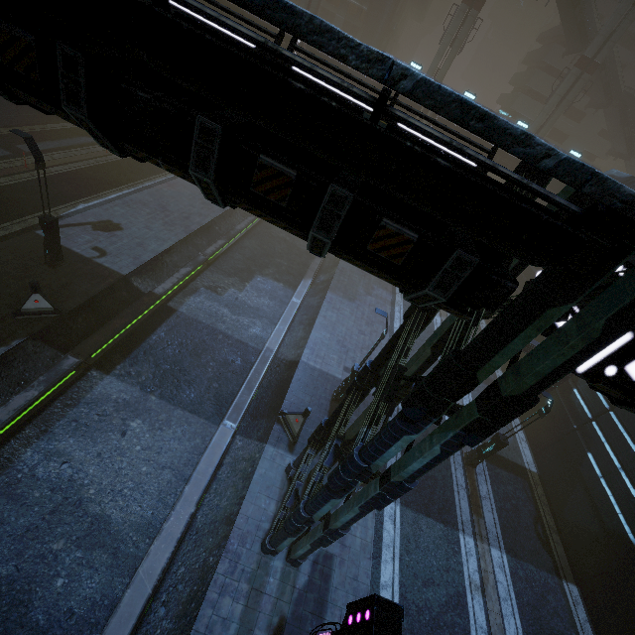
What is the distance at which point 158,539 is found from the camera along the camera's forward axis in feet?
31.7

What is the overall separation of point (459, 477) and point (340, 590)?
8.06 m

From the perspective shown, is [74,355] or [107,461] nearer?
[107,461]

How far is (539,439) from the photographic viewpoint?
18.7 meters

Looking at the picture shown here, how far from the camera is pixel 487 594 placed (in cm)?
1189

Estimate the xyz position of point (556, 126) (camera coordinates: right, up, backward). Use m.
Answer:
(35.86, 28.71, -47.72)

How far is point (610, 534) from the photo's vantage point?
1327 centimetres

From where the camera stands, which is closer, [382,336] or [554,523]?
[382,336]

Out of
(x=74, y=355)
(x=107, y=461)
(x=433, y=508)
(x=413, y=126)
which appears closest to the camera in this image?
(x=413, y=126)

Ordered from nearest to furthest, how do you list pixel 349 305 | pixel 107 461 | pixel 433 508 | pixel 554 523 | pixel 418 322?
pixel 418 322 → pixel 107 461 → pixel 433 508 → pixel 554 523 → pixel 349 305

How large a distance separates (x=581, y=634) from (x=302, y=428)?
522 inches

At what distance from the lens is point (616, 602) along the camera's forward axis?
40.3 ft

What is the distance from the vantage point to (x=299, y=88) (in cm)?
246

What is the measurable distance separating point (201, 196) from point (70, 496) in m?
21.8

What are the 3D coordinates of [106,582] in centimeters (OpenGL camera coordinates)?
(-604, -760, -909)

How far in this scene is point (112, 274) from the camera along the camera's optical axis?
16.0 metres

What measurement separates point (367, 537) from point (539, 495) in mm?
10875

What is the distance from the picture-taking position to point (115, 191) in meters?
21.3

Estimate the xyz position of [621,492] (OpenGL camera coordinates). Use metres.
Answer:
(13.01, -7.49, -13.58)

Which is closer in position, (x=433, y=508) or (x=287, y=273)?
(x=433, y=508)

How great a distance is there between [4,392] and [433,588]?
1677 centimetres

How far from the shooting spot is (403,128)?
202 inches

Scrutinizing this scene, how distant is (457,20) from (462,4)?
1.25 m
